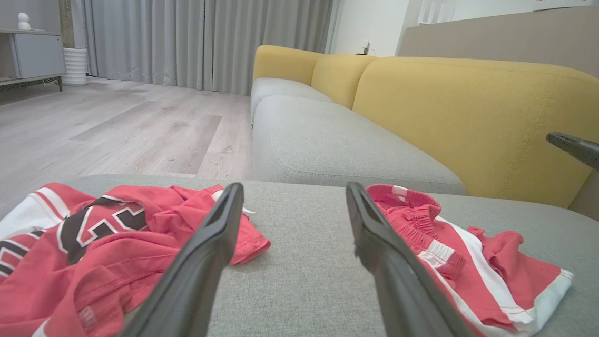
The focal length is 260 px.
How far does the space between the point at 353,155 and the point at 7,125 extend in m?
1.959

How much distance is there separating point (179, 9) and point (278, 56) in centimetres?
149.6

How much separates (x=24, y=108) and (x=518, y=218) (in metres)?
2.646

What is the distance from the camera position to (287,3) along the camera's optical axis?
10.636ft

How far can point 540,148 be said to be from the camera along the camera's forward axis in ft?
2.072

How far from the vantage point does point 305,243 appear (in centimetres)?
28.6

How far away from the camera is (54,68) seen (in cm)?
207.6

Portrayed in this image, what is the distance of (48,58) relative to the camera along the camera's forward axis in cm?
199.3

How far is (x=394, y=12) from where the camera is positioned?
1.845m

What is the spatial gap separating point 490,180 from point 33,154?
5.989 feet

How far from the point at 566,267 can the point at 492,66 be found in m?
0.688

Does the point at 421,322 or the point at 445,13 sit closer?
the point at 421,322

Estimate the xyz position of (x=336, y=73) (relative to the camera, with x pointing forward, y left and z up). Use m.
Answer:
(1.999, -0.285, 0.732)

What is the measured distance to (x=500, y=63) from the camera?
2.541 ft

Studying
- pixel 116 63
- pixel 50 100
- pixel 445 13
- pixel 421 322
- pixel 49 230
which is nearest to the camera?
pixel 421 322

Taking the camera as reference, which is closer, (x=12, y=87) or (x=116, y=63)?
(x=12, y=87)

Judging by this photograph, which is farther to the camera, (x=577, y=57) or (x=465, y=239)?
(x=577, y=57)

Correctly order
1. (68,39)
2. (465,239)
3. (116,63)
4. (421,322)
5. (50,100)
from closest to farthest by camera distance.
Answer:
1. (421,322)
2. (465,239)
3. (50,100)
4. (68,39)
5. (116,63)

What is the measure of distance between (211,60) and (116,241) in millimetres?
3618

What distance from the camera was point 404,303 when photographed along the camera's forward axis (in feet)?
0.198

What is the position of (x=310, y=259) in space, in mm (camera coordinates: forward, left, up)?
(264, -11, -94)

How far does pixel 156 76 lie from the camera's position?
3293 mm

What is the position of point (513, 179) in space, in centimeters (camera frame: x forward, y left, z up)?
(67.1, -56.4, -2.8)
